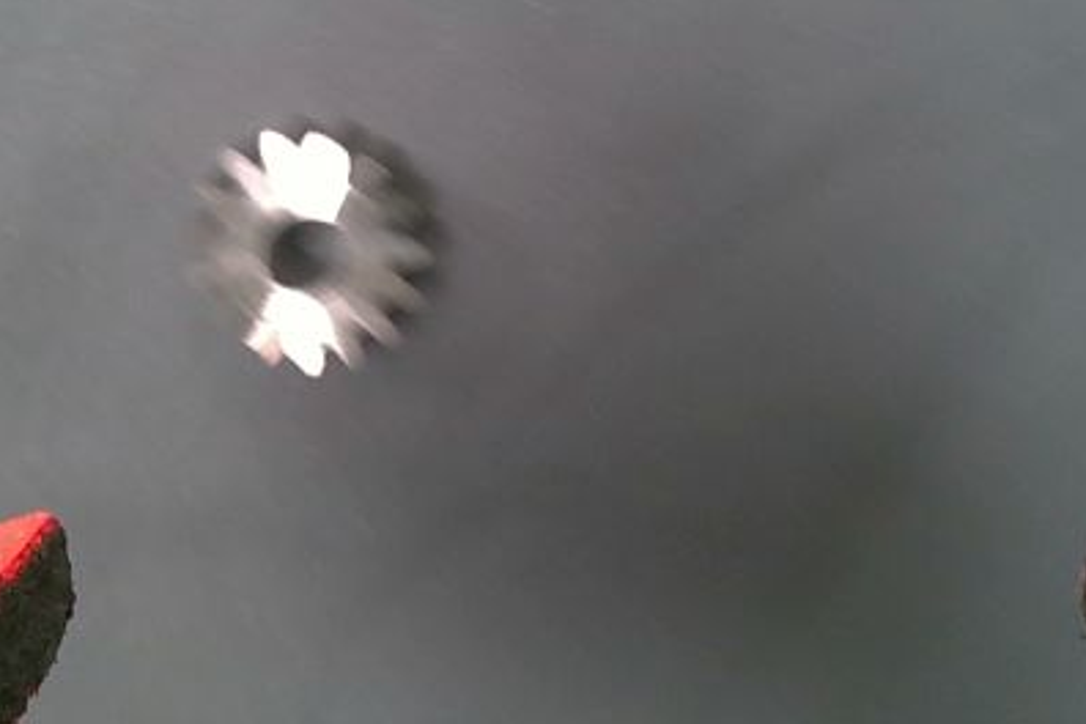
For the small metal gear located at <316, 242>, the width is 4.0 cm.
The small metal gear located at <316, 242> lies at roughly 18.8 cm from the camera.
